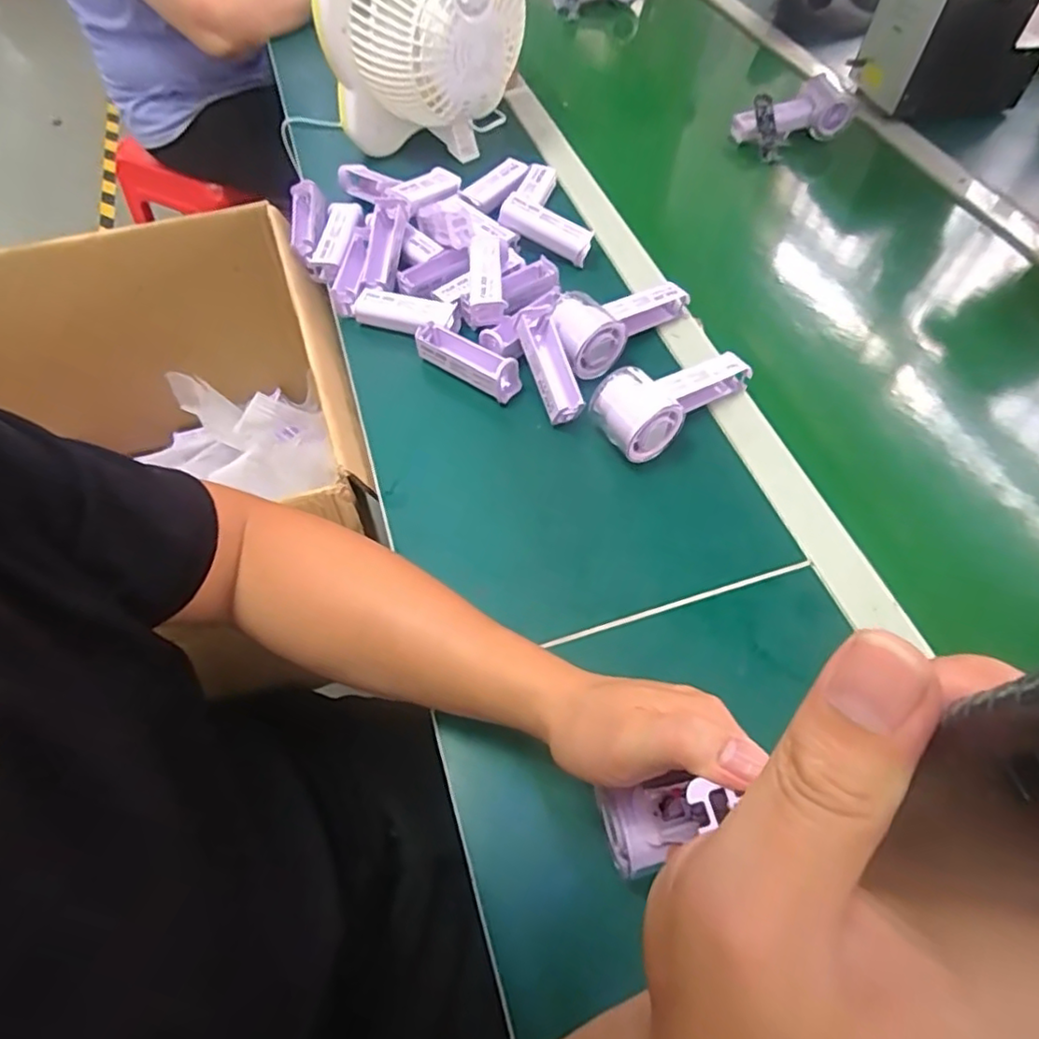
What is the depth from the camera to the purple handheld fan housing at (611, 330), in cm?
59.6
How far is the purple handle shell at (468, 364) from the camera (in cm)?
57.6
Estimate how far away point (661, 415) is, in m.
0.514
